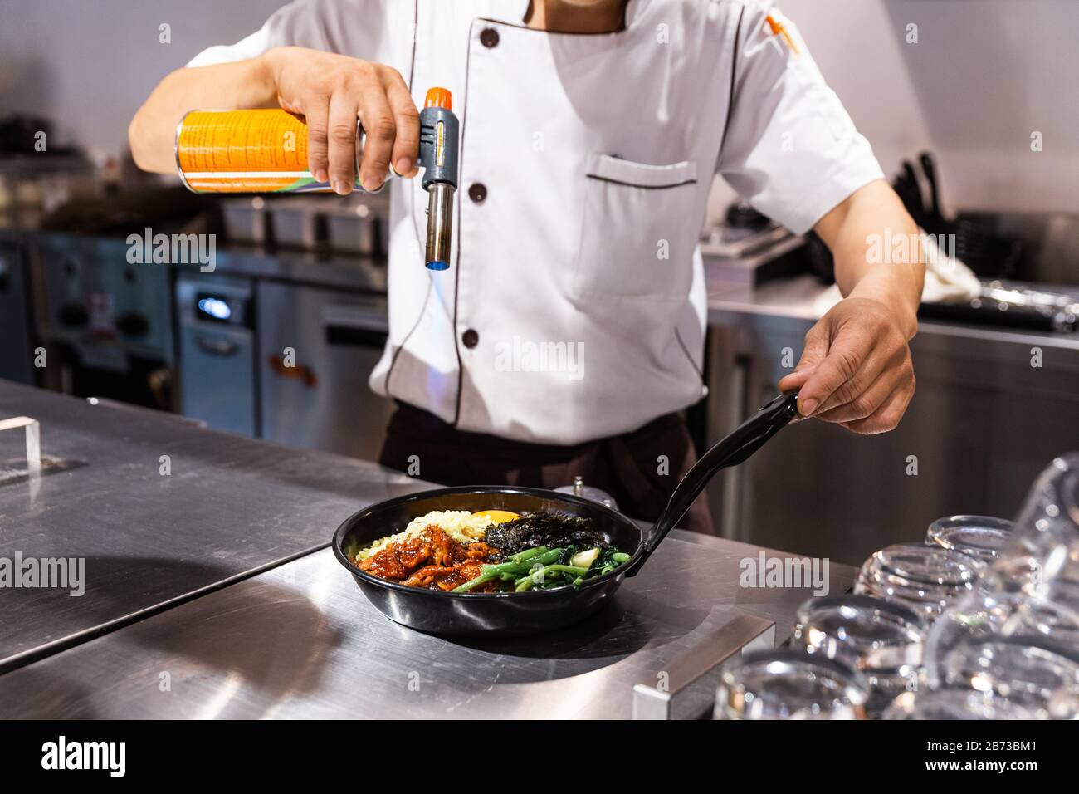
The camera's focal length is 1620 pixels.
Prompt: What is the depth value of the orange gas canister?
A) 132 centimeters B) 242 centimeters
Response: A)

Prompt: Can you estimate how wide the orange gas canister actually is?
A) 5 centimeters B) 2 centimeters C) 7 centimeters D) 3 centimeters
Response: C)

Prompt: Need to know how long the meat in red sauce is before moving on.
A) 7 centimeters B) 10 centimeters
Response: B)

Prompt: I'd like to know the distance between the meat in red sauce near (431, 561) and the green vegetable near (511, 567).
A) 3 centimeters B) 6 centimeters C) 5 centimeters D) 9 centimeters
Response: B)

